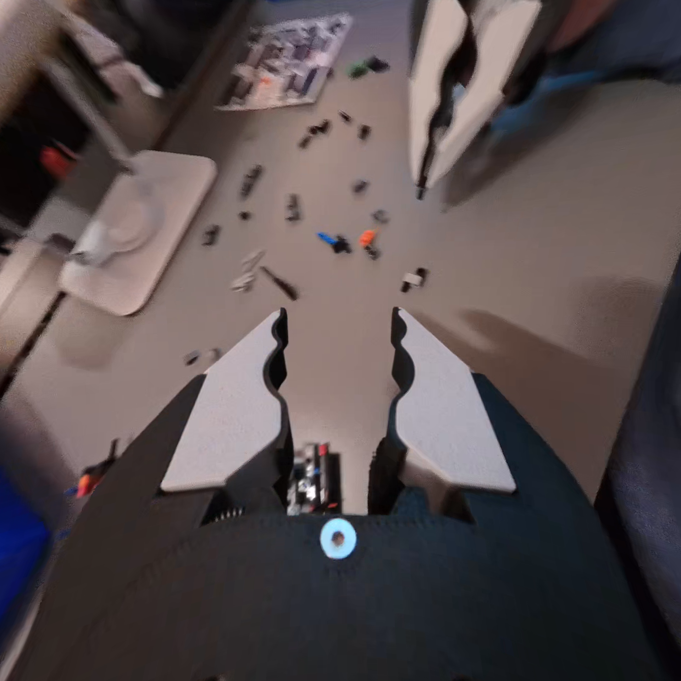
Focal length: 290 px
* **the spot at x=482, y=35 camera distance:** 17.3 cm
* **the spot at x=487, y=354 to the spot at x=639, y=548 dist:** 15.4 cm
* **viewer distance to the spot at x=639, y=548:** 18.8 cm
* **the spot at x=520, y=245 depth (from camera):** 23.5 cm
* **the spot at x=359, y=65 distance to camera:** 33.8 cm
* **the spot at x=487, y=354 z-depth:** 22.0 cm
